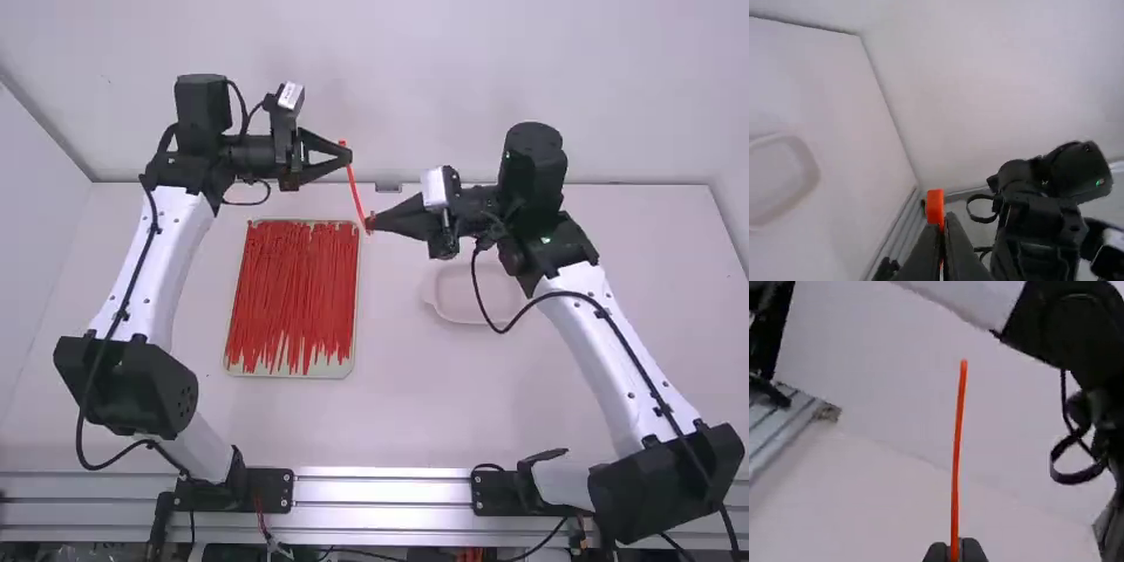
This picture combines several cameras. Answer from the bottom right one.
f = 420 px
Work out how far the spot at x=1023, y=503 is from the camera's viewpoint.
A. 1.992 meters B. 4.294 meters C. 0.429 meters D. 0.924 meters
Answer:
D. 0.924 meters
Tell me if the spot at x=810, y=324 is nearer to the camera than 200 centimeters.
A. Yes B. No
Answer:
A. Yes
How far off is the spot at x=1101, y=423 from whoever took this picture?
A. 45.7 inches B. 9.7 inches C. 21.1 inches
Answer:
B. 9.7 inches
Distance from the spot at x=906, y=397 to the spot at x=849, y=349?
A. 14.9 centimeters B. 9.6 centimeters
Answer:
A. 14.9 centimeters
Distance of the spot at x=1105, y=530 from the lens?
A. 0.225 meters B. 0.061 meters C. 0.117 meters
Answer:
A. 0.225 meters
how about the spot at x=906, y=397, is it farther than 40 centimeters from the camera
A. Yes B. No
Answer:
A. Yes
